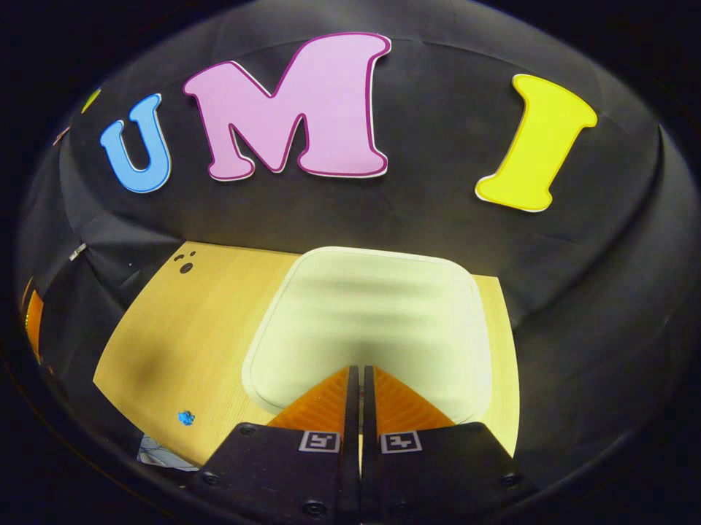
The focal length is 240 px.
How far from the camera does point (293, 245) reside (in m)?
0.607

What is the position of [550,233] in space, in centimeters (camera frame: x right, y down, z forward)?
(41.2, -7.3, 35.0)

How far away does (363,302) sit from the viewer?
8.55 inches

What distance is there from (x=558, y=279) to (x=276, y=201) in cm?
71.8

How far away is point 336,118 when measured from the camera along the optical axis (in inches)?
10.77

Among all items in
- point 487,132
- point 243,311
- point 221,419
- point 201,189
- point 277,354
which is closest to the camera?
point 277,354

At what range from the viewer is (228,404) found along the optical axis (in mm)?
342

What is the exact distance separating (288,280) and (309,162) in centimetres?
23.3

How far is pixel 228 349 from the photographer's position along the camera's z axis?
448 millimetres

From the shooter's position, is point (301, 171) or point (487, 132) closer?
point (487, 132)

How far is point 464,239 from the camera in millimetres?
448

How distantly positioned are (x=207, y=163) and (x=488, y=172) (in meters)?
0.508

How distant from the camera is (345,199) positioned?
41.6 cm

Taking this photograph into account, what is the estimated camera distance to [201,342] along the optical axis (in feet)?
1.485

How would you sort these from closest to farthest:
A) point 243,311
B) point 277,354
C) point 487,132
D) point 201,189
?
point 277,354 → point 487,132 → point 201,189 → point 243,311

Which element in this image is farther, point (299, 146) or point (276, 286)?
point (276, 286)

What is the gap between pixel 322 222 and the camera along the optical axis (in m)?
0.492

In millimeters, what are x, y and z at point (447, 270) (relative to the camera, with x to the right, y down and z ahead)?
(107, 10, 242)

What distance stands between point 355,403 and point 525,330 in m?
0.739

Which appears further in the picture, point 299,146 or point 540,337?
point 540,337

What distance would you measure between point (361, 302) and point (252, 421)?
37.6cm

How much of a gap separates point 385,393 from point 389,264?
168 millimetres

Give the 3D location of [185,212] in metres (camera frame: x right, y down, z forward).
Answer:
(-0.462, -0.162, 0.519)
